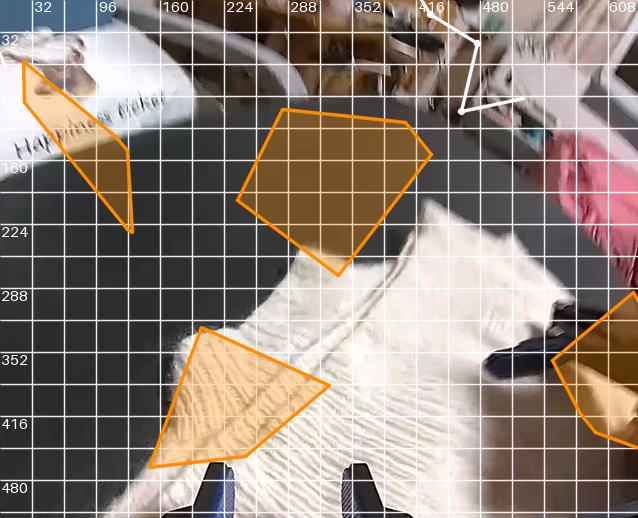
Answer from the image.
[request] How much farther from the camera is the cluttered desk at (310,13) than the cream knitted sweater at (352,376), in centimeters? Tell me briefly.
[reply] Just about 85.8 cm.
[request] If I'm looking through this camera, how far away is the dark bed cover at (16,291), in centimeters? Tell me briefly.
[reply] 19.0 cm from the camera.
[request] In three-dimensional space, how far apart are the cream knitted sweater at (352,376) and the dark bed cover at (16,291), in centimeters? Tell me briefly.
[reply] Straight line: 18.5 cm.
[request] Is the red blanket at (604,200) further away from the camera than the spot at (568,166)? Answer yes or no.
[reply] No.
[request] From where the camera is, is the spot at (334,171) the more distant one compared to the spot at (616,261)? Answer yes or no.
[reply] No.
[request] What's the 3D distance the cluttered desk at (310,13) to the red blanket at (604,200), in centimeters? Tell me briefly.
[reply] Estimated: 93.2 cm.
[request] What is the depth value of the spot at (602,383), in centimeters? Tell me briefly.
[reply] 24.9 cm or so.
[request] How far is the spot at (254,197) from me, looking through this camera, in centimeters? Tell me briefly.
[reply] It's 32.2 cm away.
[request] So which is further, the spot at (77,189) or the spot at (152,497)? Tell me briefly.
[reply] The spot at (77,189) sits farther back.
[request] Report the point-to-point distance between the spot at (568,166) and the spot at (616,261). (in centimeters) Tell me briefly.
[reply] The distance is about 62.8 cm.
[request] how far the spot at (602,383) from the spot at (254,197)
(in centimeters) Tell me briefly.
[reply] Estimated: 29.0 cm.
